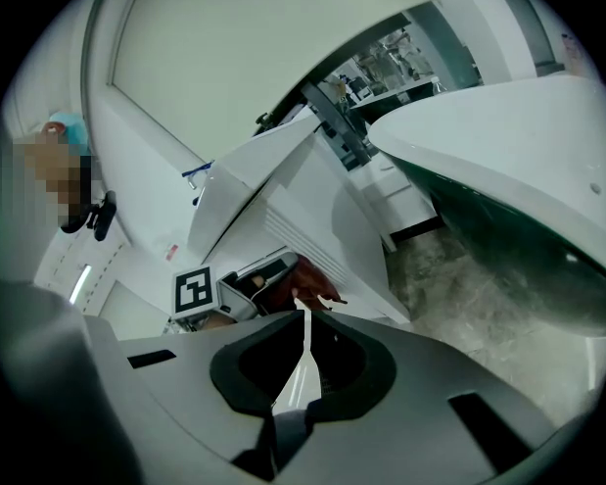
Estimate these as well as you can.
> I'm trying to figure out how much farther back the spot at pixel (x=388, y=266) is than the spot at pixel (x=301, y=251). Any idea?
498 mm
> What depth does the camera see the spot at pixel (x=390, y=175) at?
528 mm
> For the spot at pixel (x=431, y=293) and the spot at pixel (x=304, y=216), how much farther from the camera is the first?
287 mm
